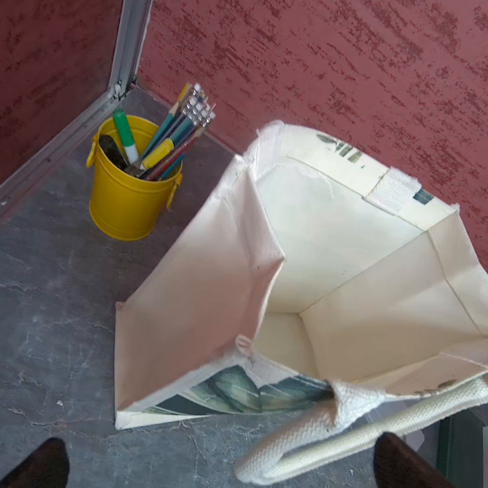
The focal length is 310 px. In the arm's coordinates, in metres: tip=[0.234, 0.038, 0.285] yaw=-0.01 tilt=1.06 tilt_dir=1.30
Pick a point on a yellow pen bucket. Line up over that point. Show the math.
Yellow pen bucket: at (127, 201)
Spot straight below the gripper: (102, 465)
Gap right in the image ≈ -0.027 m (measured in the arm's xy plane; from this camera angle, the point appears right of the landing spot)
Gap up in the image ≈ 0.249 m
Image right, in the arm's axes = (cos(yaw), sin(yaw)) = (cos(-0.01), sin(-0.01)) = (1.000, -0.010)
Image up, in the arm's axes = (-sin(yaw), cos(yaw)) = (0.010, 1.000)
Move = gap right × image right + gap up × image up = -0.027 × (1.000, -0.010) + 0.249 × (0.010, 1.000) = (-0.025, 0.249) m
Target = tip + move = (0.234, 0.038) + (-0.025, 0.249) = (0.209, 0.287) m
Length of the move = √((-0.025)² + 0.249²) = 0.250 m
Lined up before the move (within 0.02 m)? 0.250 ≥ 0.02, so no
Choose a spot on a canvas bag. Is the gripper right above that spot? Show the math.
Canvas bag: at (322, 300)
Spot straight below the gripper: (102, 465)
Gap right in the image ≈ 0.245 m
Gap up in the image ≈ 0.185 m
Image right, in the arm's axes = (cos(yaw), sin(yaw)) = (cos(-0.01), sin(-0.01)) = (1.000, -0.010)
Image up, in the arm's axes = (-sin(yaw), cos(yaw)) = (0.010, 1.000)
Move = gap right × image right + gap up × image up = 0.245 × (1.000, -0.010) + 0.185 × (0.010, 1.000) = (0.247, 0.183) m
Target = tip + move = (0.234, 0.038) + (0.247, 0.183) = (0.481, 0.221) m
Length of the move = √(0.247² + 0.183²) = 0.307 m
Lined up (within 0.02 m)? 0.307 ≥ 0.02, so no
